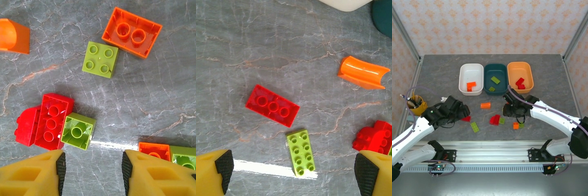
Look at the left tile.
Can you tell if the upturned green brick at (78,130) is more than 8 cm away from the camera? True or false? Answer: True
delta depth point (190,77) vs point (169,175)? Answer: Approximately 9.9 cm
Report the depth value at the orange brick at (131,32). Answer: Approximately 15.7 cm
Calculate the distance from the orange brick at (131,32) to the upturned green brick at (78,130). Answer: Approximately 12.0 cm
Please estimate how far point (47,140) lies from the green square brick at (100,59). Answer: Approximately 11.0 cm
